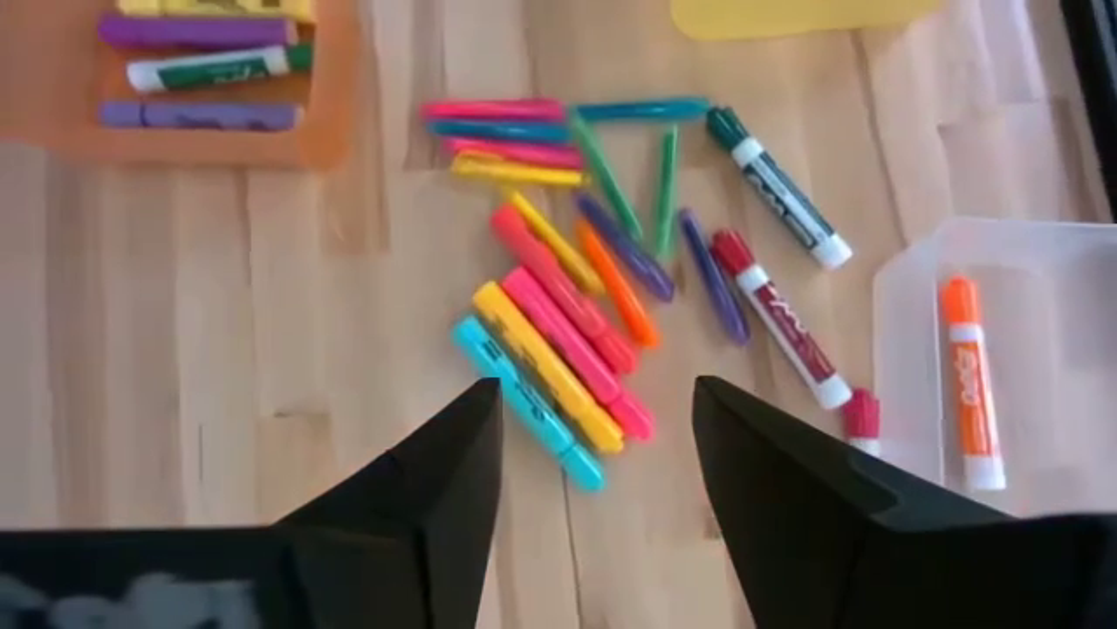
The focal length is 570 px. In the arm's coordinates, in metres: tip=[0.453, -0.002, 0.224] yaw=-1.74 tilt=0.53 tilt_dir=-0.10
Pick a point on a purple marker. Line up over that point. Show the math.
Purple marker: pixel (637, 261)
Spot straight below the gripper: (589, 407)
Gap right in the image ≈ 0.030 m
Gap up in the image ≈ 0.086 m
Image right, in the arm's axes = (cos(yaw), sin(yaw)) = (cos(-1.74), sin(-1.74)) = (-0.168, -0.986)
Image up, in the arm's axes = (-sin(yaw), cos(yaw)) = (0.986, -0.168)
Move = gap right × image right + gap up × image up = 0.030 × (-0.168, -0.986) + 0.086 × (0.986, -0.168) = (0.080, -0.044) m
New position = tip + move = (0.453, -0.002) + (0.080, -0.044) = (0.533, -0.046) m
Distance to move = √(0.080² + (-0.044)²) = 0.091 m
Lined up already (within 0.02 m)? 0.091 ≥ 0.02, so no
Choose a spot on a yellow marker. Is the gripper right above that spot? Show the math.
Yellow marker: pixel (494, 304)
Spot straight below the gripper: (589, 407)
Gap right in the image ≈ -0.054 m
Gap up in the image ≈ 0.058 m
Image right, in the arm's axes = (cos(yaw), sin(yaw)) = (cos(-1.74), sin(-1.74)) = (-0.168, -0.986)
Image up, in the arm's axes = (-sin(yaw), cos(yaw)) = (0.986, -0.168)
Move = gap right × image right + gap up × image up = -0.054 × (-0.168, -0.986) + 0.058 × (0.986, -0.168) = (0.066, 0.043) m
New position = tip + move = (0.453, -0.002) + (0.066, 0.043) = (0.519, 0.041) m
Distance to move = √(0.066² + 0.043²) = 0.079 m
Lined up (within 0.02 m)? 0.079 ≥ 0.02, so no
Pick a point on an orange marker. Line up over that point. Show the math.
Orange marker: pixel (960, 299)
Spot straight below the gripper: (589, 407)
Gap right in the image ≈ 0.216 m
Gap up in the image ≈ 0.060 m
Image right, in the arm's axes = (cos(yaw), sin(yaw)) = (cos(-1.74), sin(-1.74)) = (-0.168, -0.986)
Image up, in the arm's axes = (-sin(yaw), cos(yaw)) = (0.986, -0.168)
Move = gap right × image right + gap up × image up = 0.216 × (-0.168, -0.986) + 0.060 × (0.986, -0.168) = (0.023, -0.223) m
New position = tip + move = (0.453, -0.002) + (0.023, -0.223) = (0.476, -0.225) m
Distance to move = √(0.023² + (-0.223)²) = 0.224 m
Lined up already (within 0.02 m)? 0.224 ≥ 0.02, so no
